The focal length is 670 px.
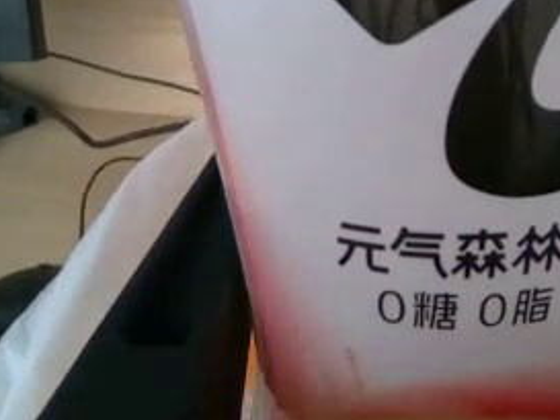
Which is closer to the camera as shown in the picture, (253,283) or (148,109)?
(253,283)

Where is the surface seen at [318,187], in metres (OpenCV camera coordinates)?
(0.004, -0.002, 0.068)

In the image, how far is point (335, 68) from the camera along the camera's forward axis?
0.195 ft

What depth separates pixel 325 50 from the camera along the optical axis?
59 millimetres

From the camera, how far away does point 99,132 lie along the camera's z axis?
63.1 centimetres

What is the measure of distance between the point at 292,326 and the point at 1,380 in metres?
0.19

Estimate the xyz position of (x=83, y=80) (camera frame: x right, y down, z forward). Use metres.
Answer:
(-0.180, -0.120, 0.652)

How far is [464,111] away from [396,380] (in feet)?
0.12

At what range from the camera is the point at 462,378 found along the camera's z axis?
7.9 centimetres

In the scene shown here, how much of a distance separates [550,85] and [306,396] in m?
0.05

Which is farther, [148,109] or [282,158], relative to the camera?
[148,109]

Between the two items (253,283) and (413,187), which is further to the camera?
(253,283)

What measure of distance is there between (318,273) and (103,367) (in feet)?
0.09

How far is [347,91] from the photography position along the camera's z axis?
60 millimetres

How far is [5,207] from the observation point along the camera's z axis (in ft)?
1.72

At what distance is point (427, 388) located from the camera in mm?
80

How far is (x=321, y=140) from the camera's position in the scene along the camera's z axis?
0.06 metres

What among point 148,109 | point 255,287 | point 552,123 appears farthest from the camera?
point 148,109

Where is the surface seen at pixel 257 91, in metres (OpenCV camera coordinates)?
(-0.002, -0.011, 0.064)

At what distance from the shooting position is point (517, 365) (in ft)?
0.25

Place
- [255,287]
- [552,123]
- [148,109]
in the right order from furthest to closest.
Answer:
1. [148,109]
2. [255,287]
3. [552,123]

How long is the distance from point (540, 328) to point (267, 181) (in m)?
0.04
